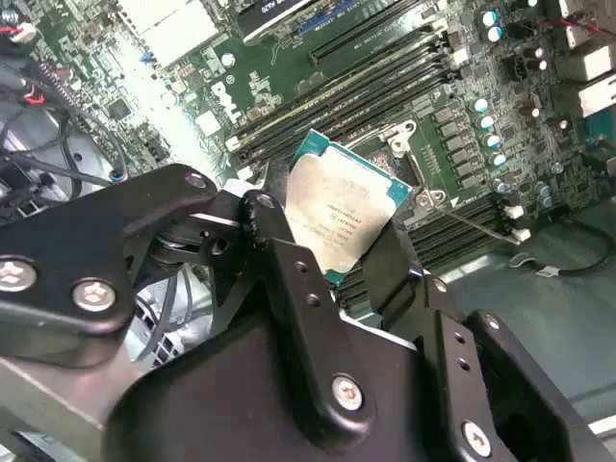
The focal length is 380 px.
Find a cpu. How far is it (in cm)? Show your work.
Location: (342, 206)
Edges: (288, 183), (375, 237)
Size in the image = sqrt((375 - 288)^2 + (237 - 183)^2) = 102 px
True size ≈ 4.1 cm
Distance from the camera = focal length * true size / size in the image = 380 * 4.1 / 102 = 15.3 cm
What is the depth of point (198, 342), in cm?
35.2
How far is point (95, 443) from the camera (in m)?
0.054
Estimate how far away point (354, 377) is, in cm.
6.5
